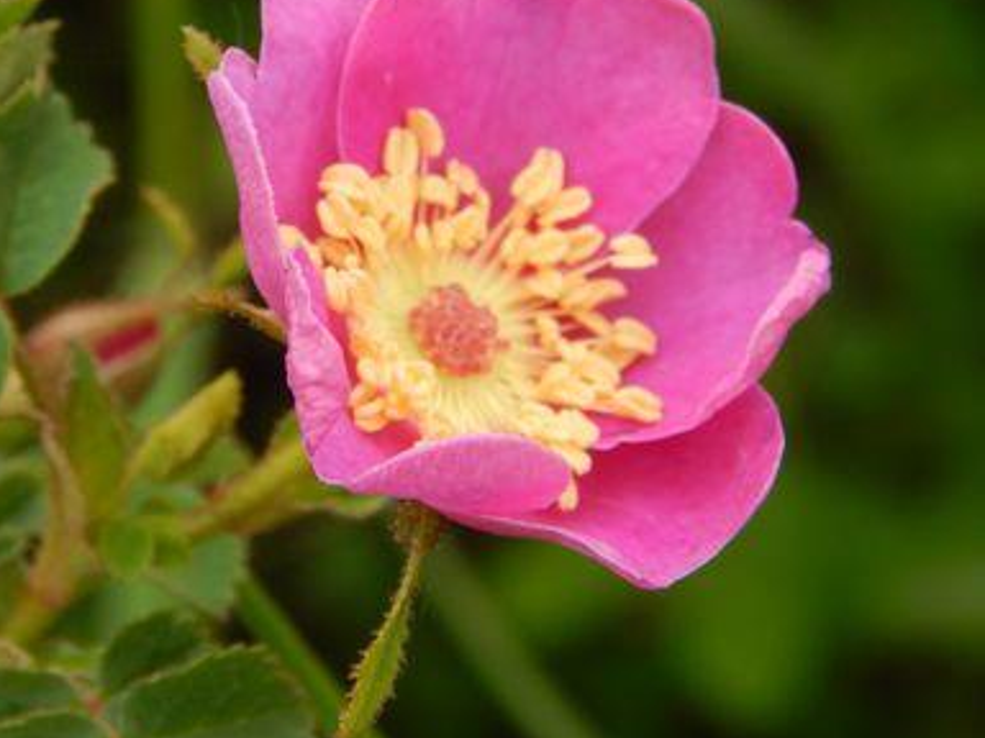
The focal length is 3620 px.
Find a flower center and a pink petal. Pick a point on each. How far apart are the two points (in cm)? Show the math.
Flower center: at (478, 298), depth ~ 22.0 cm
Pink petal: at (537, 67), depth ~ 21.2 cm
Difference across the image ~ 1.4 cm
Depth difference = 22.0 - 21.2 = 0.8 cm
Distance = sqrt(difference across the image**2 + depth difference**2) = sqrt(1.4**2 + 0.8**2) = 1.6 cm
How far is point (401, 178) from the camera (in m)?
0.209
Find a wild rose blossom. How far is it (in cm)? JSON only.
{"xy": [521, 244], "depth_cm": 21.4}
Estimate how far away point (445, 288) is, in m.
0.219
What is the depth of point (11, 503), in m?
0.209
